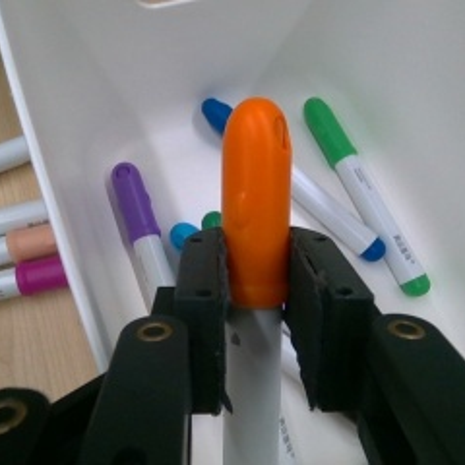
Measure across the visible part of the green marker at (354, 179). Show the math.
Real size ≈ 13.4 cm
Edge pixels: (309, 99), (420, 294)
Size in the image = sqrt((420 - 309)^2 + (294 - 99)^2) = 224 px
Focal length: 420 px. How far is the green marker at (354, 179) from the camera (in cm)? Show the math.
Distance = focal length * real size / size in the image = 420 * 13.4 / 224 = 25.1 cm
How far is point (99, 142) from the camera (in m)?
0.226
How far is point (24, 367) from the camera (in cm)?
20.7
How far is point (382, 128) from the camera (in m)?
0.241
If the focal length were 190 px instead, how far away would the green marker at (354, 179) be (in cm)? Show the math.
Distance = focal length * real size / size in the image = 190 * 13.4 / 224 = 11.4 cm
